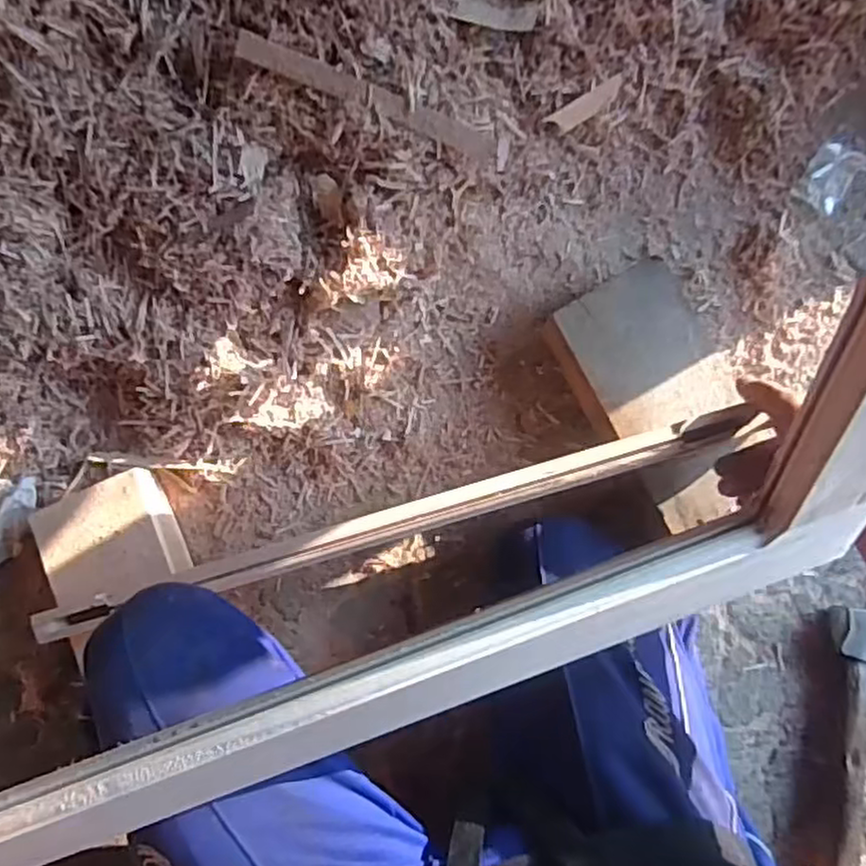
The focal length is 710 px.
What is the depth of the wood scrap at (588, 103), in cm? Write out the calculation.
Opposite edges: (547, 124), (623, 76)
Real size ≈ 8.6 cm
Size in the image = √((623 − 547)² + (124 − 76)²) = 90 px
Depth = focal length × real size ÷ size in the image = 710 × 8.6 ÷ 90 = 67.8 cm
